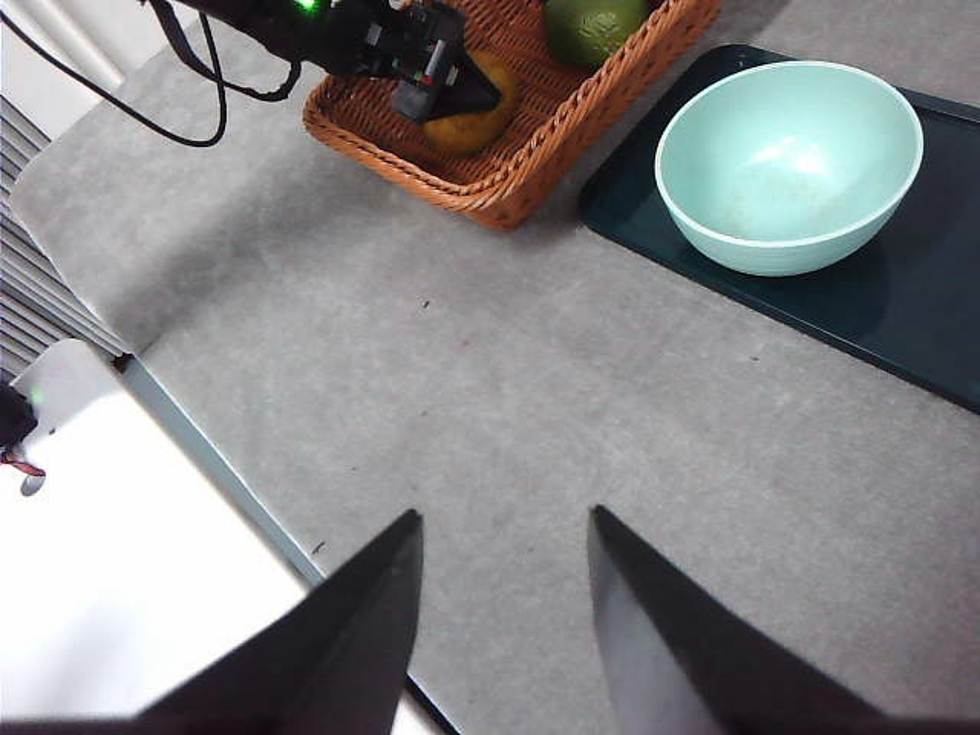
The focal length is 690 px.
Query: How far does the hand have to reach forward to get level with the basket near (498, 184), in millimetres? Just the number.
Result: 285
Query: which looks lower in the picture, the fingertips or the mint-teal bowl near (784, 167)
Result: The fingertips.
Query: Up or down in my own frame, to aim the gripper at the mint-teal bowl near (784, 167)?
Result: up
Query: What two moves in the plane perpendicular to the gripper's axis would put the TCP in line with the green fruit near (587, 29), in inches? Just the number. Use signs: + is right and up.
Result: (2.1, 4.4)
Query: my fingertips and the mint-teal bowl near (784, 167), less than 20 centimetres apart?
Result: No.
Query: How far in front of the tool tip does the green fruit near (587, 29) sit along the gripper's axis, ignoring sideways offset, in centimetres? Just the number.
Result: 37.2
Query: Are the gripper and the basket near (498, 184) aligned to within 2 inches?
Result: Yes.
